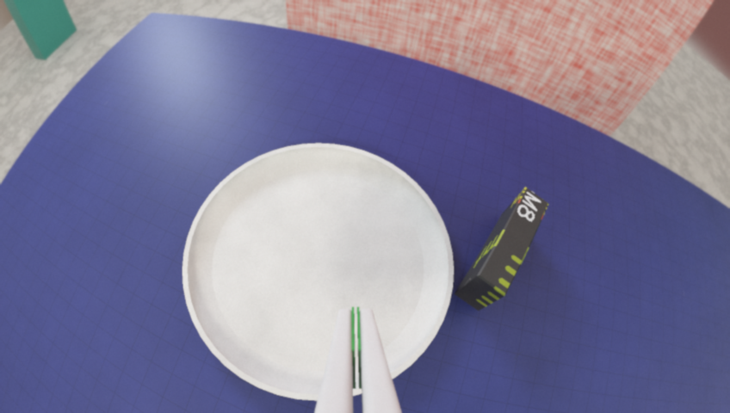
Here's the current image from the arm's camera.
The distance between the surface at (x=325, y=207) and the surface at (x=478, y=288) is 90 mm.
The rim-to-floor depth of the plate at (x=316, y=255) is 8 mm.
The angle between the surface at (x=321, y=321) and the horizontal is 0°.
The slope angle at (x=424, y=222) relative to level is 27°.
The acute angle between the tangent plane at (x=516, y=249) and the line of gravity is 90°.
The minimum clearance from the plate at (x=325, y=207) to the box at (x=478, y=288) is 4 mm.
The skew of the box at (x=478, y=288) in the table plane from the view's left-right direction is 53°.
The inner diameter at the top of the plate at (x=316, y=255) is 131 mm.
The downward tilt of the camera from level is 61°.
